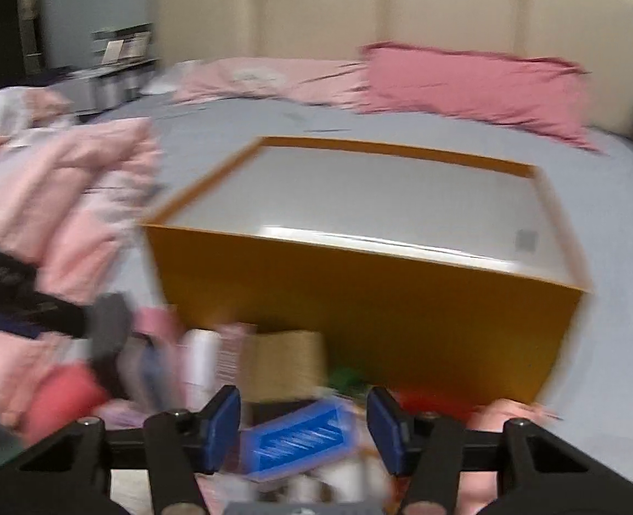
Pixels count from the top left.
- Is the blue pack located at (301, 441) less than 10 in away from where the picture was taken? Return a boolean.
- true
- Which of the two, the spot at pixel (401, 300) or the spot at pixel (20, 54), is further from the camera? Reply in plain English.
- Between the spot at pixel (401, 300) and the spot at pixel (20, 54), the greater distance from the camera belongs to the spot at pixel (20, 54).
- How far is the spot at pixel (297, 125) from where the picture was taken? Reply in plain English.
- Along the camera's viewing axis, the spot at pixel (297, 125) is 35.4 in out.
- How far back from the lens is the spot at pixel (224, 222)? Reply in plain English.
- Seen from the camera, the spot at pixel (224, 222) lies at a depth of 15.2 in.
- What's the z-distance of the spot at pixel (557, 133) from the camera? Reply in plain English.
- From the lens, the spot at pixel (557, 133) is about 35.9 in away.
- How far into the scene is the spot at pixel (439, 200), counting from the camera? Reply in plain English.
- The image puts the spot at pixel (439, 200) at a depth of 16.3 in.
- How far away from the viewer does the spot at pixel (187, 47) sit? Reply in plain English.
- The camera sees the spot at pixel (187, 47) at a depth of 56.2 in.
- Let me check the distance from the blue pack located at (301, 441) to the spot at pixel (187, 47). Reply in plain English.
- The Euclidean distance from the blue pack located at (301, 441) to the spot at pixel (187, 47) measures 64.1 in.
